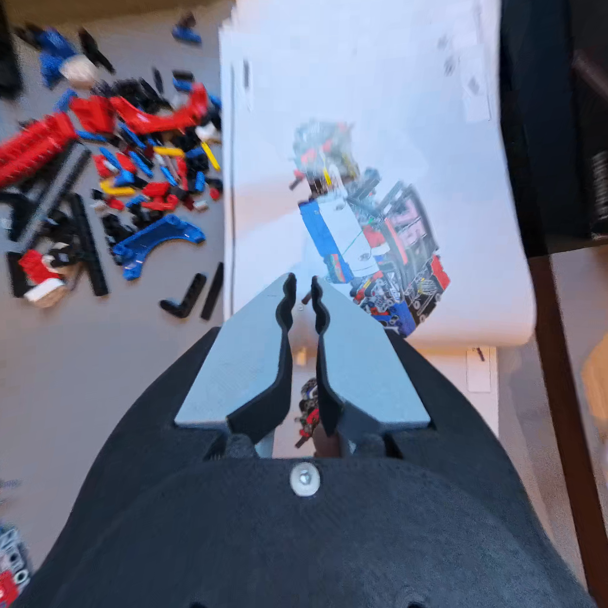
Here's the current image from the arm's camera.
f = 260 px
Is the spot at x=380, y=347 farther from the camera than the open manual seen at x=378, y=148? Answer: No.
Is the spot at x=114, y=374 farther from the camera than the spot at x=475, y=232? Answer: Yes.
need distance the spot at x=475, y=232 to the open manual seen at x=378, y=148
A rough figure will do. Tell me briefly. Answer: ~89 mm
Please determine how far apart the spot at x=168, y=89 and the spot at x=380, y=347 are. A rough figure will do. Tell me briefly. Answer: I'd say 267 mm.
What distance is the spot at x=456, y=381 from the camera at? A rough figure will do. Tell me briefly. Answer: 189 mm.
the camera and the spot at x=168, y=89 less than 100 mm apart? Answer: No.
